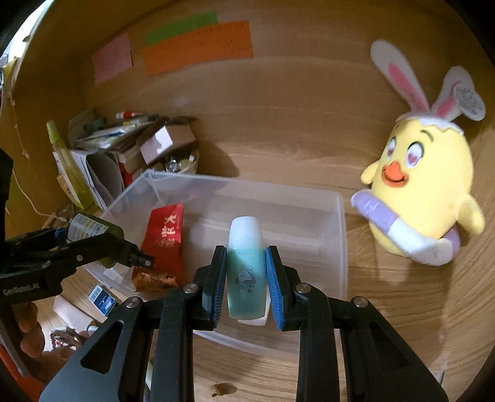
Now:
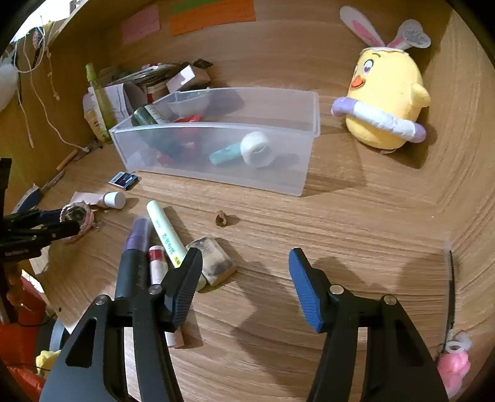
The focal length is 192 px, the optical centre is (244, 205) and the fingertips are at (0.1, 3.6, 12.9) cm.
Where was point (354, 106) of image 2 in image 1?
[391, 227]
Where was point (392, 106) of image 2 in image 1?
[434, 224]
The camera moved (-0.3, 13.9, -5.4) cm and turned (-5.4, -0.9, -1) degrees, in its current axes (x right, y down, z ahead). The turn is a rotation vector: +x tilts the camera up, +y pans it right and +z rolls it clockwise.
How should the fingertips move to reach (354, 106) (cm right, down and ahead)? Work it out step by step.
Same point in image 1: (391, 227)
Lens distortion: too large to triangulate
Depth ≈ 19.6 cm
Right of the camera ≈ 14.5 cm
Down from the camera ≈ -13.0 cm
From the fingertips = (right, down, depth) - fingertips = (14.5, -13.0, 19.6) - (0.1, 3.6, 12.9) = (14.4, -16.6, 6.7) cm
If I closed now, would that point be between the fingertips? no
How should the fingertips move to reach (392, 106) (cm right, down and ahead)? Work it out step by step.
Same point in image 1: (434, 224)
Lens distortion: too large to triangulate
Depth ≈ 16.8 cm
Right of the camera ≈ 19.3 cm
Down from the camera ≈ -12.9 cm
From the fingertips = (right, down, depth) - fingertips = (19.3, -12.9, 16.8) - (0.1, 3.6, 12.9) = (19.2, -16.5, 3.9) cm
If I closed now, would that point be between the fingertips? no
